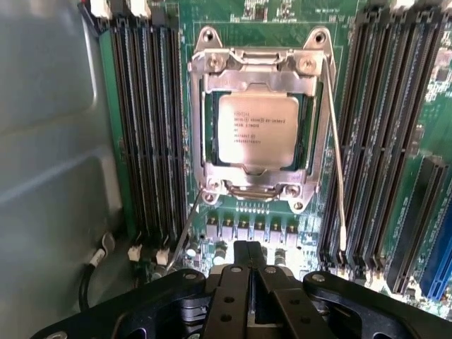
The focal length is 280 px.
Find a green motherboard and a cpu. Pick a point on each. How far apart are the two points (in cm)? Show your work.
Green motherboard: at (272, 22), depth: about 13.9 cm
Cpu: at (256, 130), depth: about 15.3 cm
Offset in the image plane: about 5.3 cm
Depth offset = 15.3 - 13.9 = 1.4 cm
Total distance = sqrt(offset in the image plane^2 + depth offset^2) = sqrt(5.3^2 + 1.4^2) = 5.5 cm
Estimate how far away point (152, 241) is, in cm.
19.7
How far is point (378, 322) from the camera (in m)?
0.081
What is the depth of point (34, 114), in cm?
12.2
